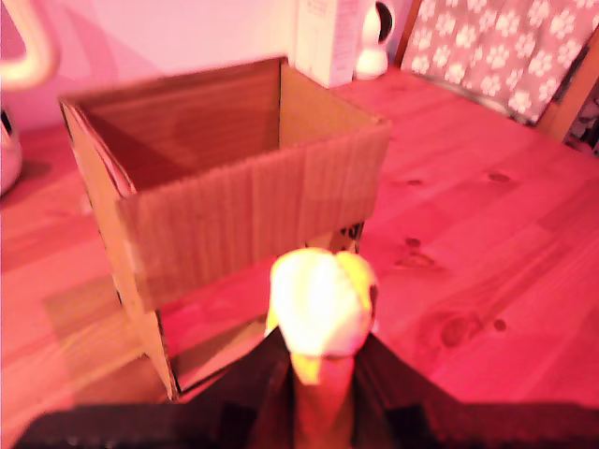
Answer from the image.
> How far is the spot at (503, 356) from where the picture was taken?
Around 33.4 centimetres.
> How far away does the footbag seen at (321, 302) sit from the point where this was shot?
Roughly 8.7 centimetres.
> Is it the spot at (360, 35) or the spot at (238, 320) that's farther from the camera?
Farther: the spot at (360, 35)
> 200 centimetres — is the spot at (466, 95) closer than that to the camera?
yes
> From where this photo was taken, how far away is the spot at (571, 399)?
31.0 centimetres, roughly.
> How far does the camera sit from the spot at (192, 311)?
Maybe 30.2 centimetres.
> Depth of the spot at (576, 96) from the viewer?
I'd say 61.3 centimetres.
